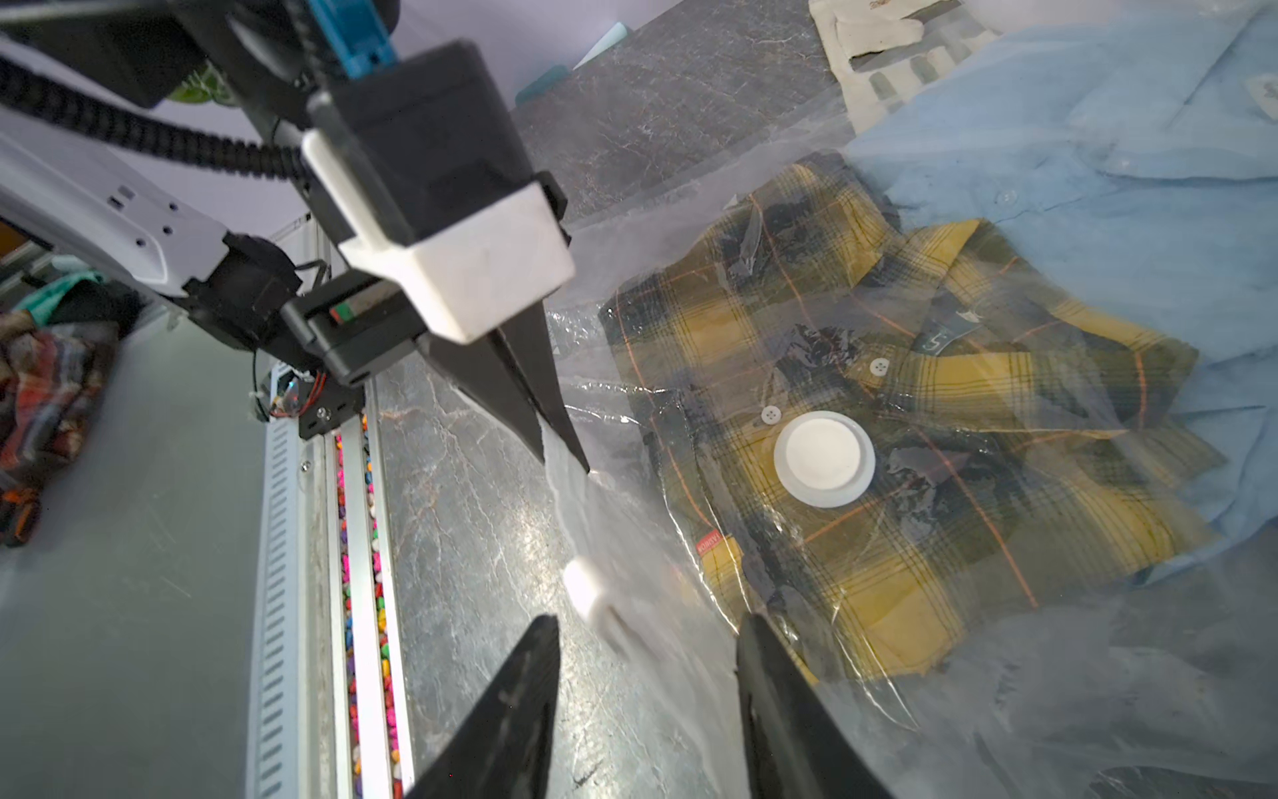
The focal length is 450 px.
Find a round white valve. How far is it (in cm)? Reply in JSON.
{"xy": [823, 460], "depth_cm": 26.7}
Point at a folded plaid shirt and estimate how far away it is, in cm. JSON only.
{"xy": [969, 387], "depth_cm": 25.1}
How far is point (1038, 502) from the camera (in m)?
0.221
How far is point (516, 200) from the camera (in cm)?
8.7
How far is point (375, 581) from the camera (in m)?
0.368
